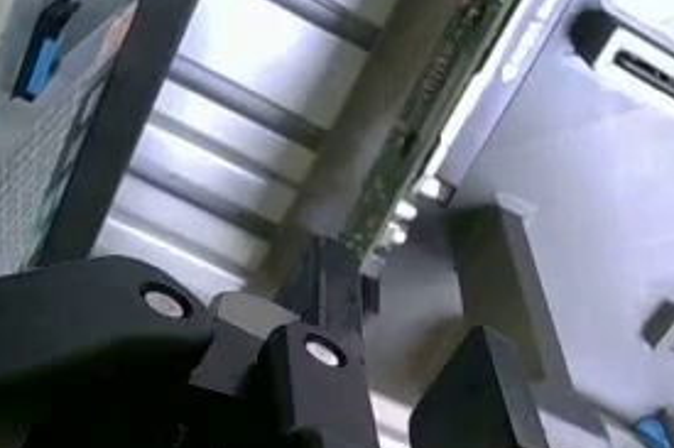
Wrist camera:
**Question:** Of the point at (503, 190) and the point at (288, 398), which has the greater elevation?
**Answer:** point at (288, 398)

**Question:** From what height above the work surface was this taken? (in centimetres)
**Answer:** 33.1

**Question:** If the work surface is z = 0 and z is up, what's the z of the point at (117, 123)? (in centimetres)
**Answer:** 1.8

